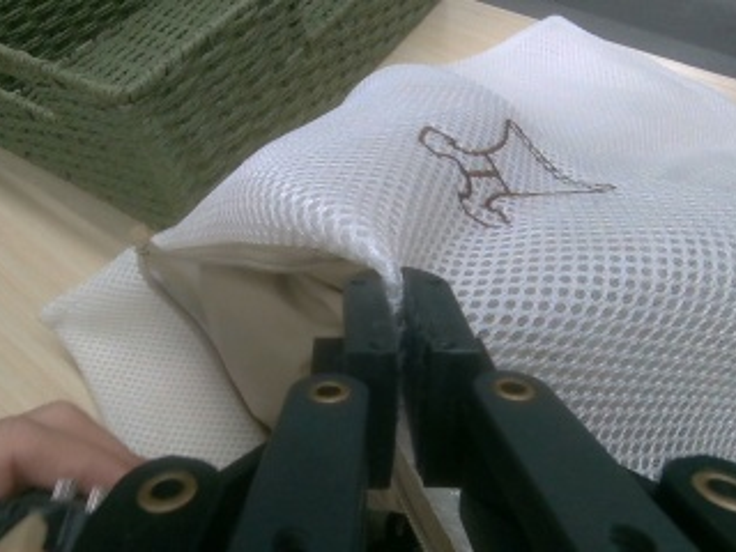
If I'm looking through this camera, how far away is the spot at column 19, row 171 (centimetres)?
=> 36.5cm.
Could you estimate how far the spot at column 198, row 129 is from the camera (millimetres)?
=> 276mm.
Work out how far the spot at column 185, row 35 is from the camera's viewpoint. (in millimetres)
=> 447mm.
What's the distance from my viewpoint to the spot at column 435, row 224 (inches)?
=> 6.3in.
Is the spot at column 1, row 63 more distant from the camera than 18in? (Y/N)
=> N.
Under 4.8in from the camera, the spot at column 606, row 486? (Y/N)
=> Y.
